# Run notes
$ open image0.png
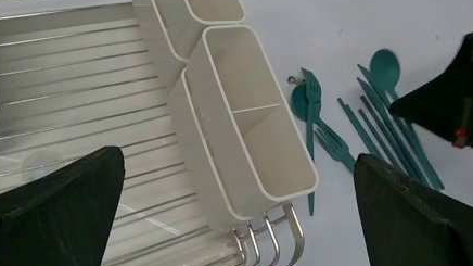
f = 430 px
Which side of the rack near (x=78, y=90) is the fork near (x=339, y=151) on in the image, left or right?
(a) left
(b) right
b

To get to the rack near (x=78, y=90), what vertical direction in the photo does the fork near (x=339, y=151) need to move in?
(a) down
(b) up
b

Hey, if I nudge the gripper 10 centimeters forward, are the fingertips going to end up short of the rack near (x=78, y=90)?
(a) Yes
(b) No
a

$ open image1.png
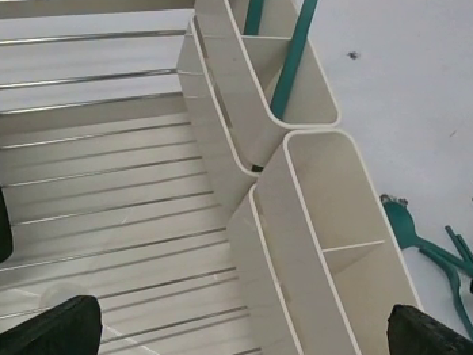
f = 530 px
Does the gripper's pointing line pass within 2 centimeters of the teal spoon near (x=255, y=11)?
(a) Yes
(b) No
b

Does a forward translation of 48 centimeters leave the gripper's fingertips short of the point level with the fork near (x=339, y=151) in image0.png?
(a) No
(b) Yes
a

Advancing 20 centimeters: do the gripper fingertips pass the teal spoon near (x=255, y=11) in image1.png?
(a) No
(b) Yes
a

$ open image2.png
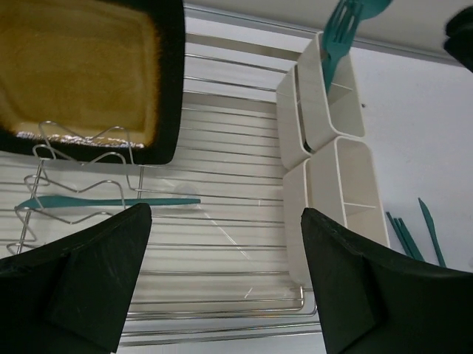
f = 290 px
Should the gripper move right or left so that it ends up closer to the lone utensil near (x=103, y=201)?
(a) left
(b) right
a

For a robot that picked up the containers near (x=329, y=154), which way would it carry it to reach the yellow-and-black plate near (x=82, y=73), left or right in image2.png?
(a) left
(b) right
a

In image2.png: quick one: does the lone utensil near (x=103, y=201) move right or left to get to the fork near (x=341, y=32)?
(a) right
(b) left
a

